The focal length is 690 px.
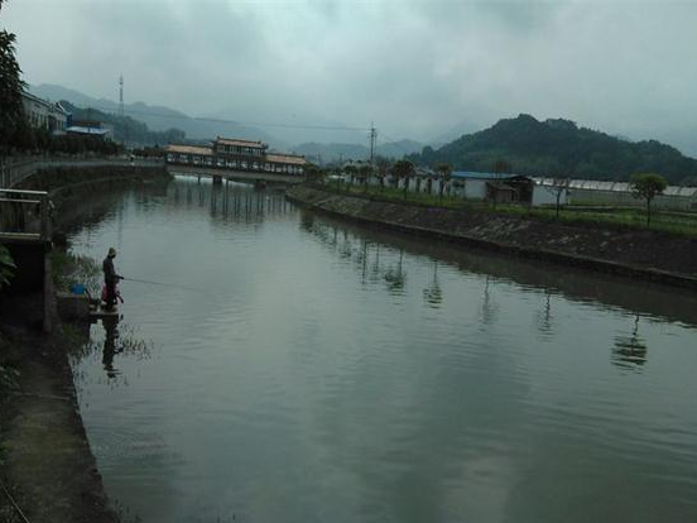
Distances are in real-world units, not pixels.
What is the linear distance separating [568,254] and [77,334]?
954 inches

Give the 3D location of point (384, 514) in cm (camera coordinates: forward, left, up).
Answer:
(814, -42, -297)

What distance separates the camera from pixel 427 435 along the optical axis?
10529mm

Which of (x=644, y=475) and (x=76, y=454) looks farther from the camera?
(x=644, y=475)

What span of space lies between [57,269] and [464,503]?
14.5 metres

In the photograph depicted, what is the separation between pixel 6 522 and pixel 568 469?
7132 mm

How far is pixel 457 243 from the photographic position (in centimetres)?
3935

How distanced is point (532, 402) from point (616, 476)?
2841mm

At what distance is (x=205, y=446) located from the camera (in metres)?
9.48

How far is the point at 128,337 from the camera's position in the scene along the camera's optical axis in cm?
1443

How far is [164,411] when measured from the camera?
10.6m

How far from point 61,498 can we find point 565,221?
3238 cm

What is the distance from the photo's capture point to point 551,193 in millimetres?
61230

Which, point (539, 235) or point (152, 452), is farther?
point (539, 235)

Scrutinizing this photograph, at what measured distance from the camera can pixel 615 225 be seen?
33235 mm

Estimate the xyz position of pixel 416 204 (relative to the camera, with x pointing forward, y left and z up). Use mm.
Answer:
(50557, -4920, 4186)

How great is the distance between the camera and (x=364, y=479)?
29.2 ft

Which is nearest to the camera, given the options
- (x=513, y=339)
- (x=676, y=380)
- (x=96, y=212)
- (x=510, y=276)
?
(x=676, y=380)

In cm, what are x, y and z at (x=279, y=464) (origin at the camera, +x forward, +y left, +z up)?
(912, 91, -267)

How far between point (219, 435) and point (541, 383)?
6699mm

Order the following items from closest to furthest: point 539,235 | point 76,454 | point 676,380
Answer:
point 76,454 → point 676,380 → point 539,235

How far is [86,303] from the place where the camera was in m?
15.4

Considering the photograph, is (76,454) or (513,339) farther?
(513,339)
